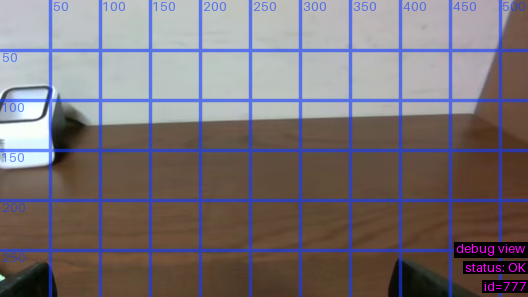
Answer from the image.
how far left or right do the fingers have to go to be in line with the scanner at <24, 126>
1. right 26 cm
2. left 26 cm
2
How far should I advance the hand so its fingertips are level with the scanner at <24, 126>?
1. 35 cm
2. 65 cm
1
